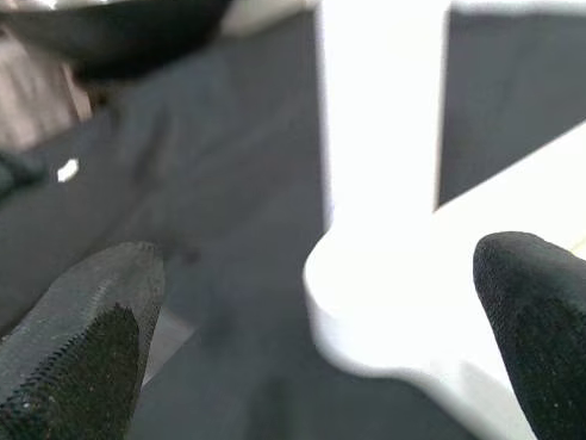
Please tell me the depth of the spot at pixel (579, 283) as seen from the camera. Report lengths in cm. 7.7 centimeters
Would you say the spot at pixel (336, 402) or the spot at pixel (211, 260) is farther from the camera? The spot at pixel (211, 260)
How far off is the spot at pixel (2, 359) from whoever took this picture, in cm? 6.3 centimeters
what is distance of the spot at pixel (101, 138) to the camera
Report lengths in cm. 44.5 centimeters
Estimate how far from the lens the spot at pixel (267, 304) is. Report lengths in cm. 23.1 centimeters
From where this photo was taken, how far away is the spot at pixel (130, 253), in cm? 8.7 centimeters
